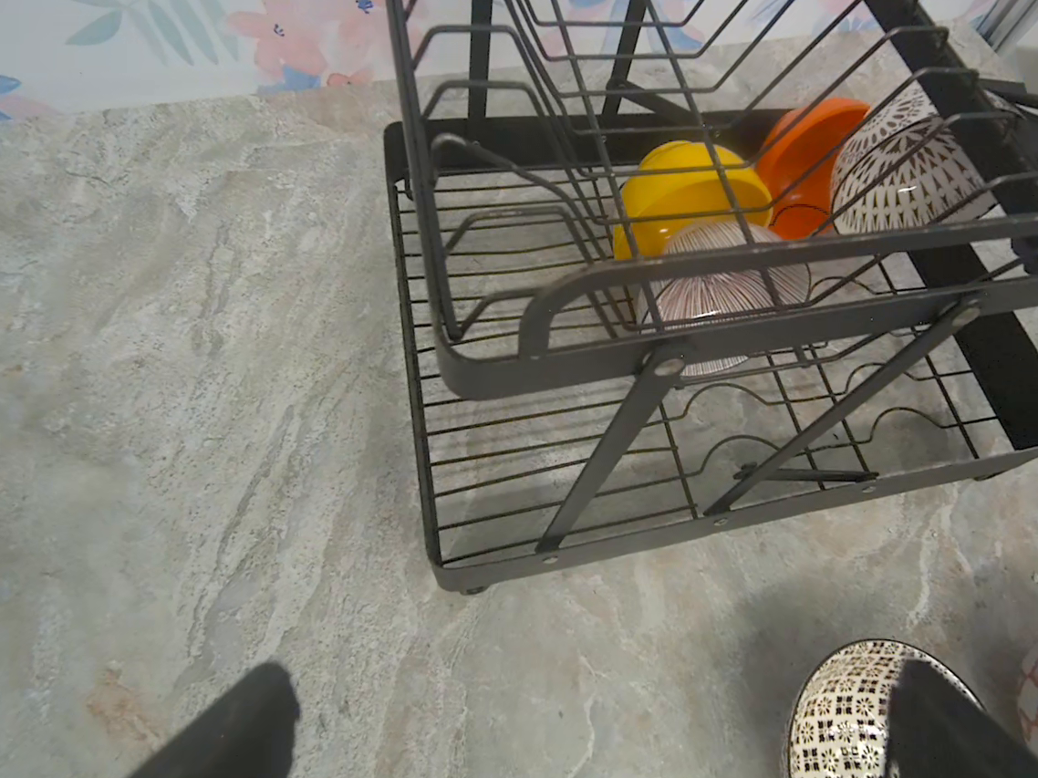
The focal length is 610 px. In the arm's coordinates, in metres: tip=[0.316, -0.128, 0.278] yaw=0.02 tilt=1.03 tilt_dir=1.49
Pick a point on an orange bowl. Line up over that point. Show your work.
Orange bowl: at (810, 148)
Going straight down, the gripper lands at: (502, 735)
Offset right in the picture ≈ 0.199 m
Offset up in the picture ≈ 0.344 m
Picture right, in the arm's axes = (cos(yaw), sin(yaw)) = (cos(0.02), sin(0.02)) = (1.000, 0.020)
Picture up, in the arm's axes = (-sin(yaw), cos(yaw)) = (-0.020, 1.000)
Move = offset right × picture right + offset up × picture up = 0.199 × (1.000, 0.020) + 0.344 × (-0.020, 1.000) = (0.192, 0.348) m
Target = tip + move = (0.316, -0.128) + (0.192, 0.348) = (0.508, 0.220) m
Length of the move = √(0.192² + 0.348²) = 0.397 m
Lined up before the move (within 0.02 m)? 0.397 ≥ 0.02, so no
